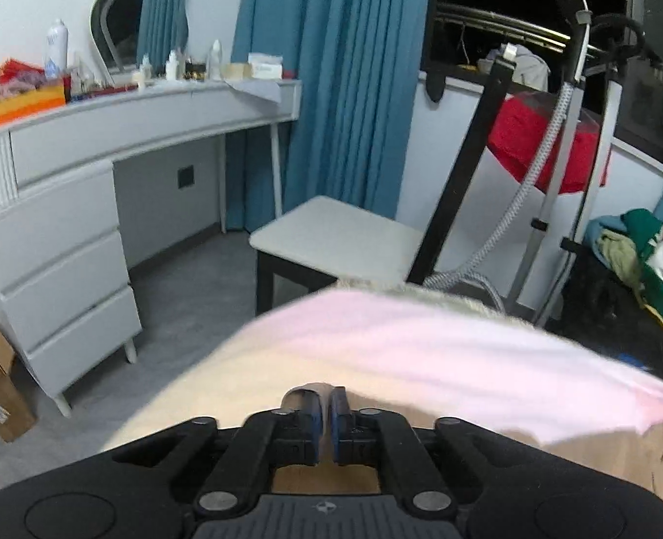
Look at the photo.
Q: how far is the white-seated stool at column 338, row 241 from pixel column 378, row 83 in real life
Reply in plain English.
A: It comes to 73.5 cm.
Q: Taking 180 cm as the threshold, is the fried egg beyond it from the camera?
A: I'd need a view that shows the fried egg, and this one doesn't.
